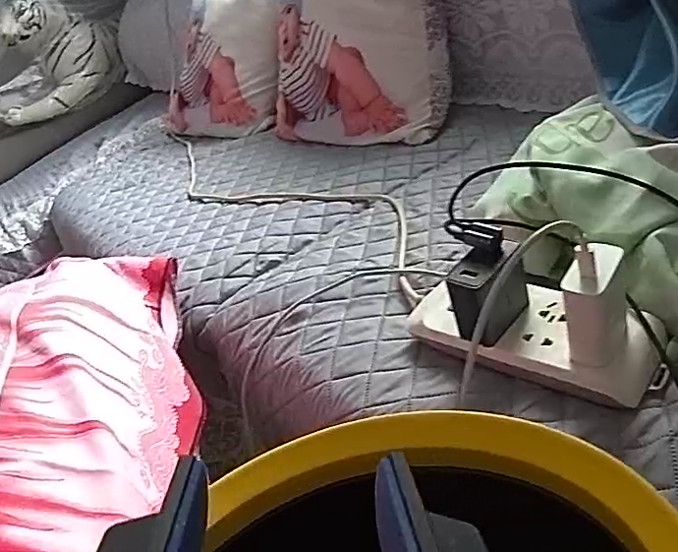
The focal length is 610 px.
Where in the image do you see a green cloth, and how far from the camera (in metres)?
(667, 228), 0.405 metres

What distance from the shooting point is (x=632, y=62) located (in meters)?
0.57

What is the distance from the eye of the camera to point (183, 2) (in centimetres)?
168.1

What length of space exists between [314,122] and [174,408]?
635 millimetres

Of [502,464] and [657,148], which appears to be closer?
[502,464]

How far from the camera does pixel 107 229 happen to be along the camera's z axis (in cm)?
98.7

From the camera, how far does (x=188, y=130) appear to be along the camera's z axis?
1.34 metres

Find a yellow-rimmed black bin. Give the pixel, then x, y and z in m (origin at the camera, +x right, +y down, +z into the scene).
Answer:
(489, 441), at (0.070, 0.074, 0.263)

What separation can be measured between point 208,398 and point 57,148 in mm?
1719

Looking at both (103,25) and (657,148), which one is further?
(103,25)

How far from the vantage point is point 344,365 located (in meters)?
0.50

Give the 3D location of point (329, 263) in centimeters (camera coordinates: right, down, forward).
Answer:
(-1.0, -1.4, 64.3)

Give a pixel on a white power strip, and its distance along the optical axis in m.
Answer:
(538, 337), 0.414 m

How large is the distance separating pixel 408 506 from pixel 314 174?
0.83 meters

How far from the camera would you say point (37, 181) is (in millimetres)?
1667

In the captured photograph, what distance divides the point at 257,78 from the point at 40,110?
1.24 m

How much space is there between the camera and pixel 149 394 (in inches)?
18.92

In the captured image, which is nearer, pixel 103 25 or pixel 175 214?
pixel 175 214

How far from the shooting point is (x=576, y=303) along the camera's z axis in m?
0.35

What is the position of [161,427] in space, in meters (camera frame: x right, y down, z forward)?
(-0.144, 0.123, 0.466)
